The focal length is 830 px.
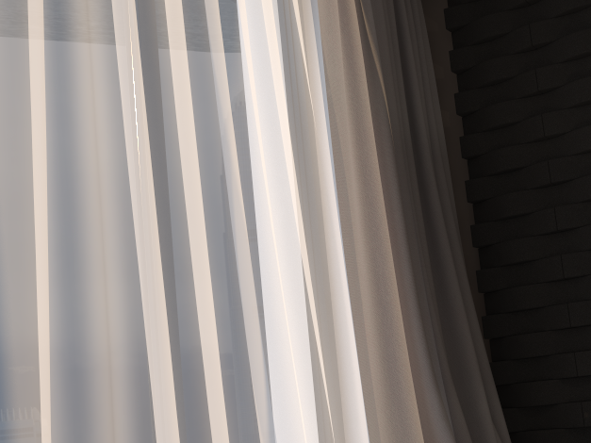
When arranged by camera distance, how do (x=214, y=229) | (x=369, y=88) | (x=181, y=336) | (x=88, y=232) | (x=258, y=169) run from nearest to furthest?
(x=88, y=232)
(x=181, y=336)
(x=214, y=229)
(x=258, y=169)
(x=369, y=88)

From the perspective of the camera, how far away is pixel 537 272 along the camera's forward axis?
332 cm

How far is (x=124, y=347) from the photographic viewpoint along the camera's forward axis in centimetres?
185

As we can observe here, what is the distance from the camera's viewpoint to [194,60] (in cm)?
229

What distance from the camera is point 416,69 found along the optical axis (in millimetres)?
3603

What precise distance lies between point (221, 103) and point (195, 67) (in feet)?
0.38

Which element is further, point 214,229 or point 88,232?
point 214,229

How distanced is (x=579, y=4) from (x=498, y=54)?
1.36 ft

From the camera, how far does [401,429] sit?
9.07 ft

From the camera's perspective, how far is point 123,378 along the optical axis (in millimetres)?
1841

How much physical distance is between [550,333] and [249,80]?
1.65 meters

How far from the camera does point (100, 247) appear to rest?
1.81 metres

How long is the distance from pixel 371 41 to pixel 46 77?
1.56 metres

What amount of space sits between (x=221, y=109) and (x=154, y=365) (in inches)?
29.1

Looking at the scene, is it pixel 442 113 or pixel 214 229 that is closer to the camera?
pixel 214 229

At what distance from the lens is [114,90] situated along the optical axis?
6.43 feet

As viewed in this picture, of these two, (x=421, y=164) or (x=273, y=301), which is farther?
(x=421, y=164)

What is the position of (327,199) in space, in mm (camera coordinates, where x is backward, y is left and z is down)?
(-2761, -107, -73)

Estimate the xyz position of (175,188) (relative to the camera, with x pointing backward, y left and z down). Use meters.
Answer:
(-2.06, 0.28, -0.08)

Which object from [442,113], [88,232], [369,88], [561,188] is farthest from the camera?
[442,113]

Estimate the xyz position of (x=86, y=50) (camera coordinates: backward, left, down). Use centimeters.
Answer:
(-189, 43, -36)

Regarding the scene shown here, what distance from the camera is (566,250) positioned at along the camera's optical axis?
129 inches

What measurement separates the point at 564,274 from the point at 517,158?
54cm
